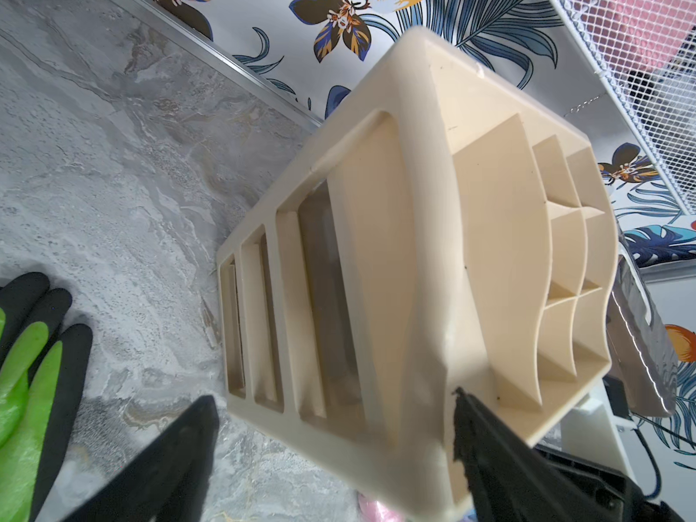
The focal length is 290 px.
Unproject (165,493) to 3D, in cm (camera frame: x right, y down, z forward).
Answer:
(-4.4, 5.3, 7.2)

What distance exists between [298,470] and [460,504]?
0.907 feet

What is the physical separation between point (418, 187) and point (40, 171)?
33.6cm

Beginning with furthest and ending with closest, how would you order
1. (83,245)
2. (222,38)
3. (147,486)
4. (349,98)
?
(222,38) > (83,245) > (349,98) > (147,486)

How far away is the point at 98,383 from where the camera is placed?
24.1cm

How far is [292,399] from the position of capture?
0.491 feet

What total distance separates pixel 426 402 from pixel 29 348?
0.923 feet

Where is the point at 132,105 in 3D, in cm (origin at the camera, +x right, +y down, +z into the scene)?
(-23.3, -15.7, 29.9)

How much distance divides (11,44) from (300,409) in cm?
39.9

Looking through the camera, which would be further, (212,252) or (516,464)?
(212,252)

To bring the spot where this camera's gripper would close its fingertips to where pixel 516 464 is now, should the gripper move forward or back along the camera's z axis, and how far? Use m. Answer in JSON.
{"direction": "back", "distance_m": 0.024}

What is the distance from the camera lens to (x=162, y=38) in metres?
0.334

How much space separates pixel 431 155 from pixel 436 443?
85 mm

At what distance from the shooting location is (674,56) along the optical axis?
211mm

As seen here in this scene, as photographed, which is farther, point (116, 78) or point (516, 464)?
point (116, 78)

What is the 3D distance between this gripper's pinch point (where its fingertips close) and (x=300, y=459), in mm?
280

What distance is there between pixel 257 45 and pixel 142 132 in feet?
0.682

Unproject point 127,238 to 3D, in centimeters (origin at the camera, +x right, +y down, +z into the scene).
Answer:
(-21.3, -2.1, 27.3)

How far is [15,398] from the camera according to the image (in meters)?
0.202

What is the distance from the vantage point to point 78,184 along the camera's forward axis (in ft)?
0.850

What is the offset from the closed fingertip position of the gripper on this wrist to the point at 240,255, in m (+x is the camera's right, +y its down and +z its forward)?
(-0.082, -0.051, 0.130)

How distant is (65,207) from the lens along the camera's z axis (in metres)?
0.250

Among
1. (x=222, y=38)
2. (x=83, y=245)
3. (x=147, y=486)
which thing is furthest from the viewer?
(x=222, y=38)

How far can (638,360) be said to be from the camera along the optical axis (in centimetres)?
43.0

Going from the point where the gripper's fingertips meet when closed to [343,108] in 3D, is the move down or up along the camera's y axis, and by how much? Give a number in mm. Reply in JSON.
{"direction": "up", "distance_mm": 109}

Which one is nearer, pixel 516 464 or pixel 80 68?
pixel 516 464

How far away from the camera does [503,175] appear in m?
0.169
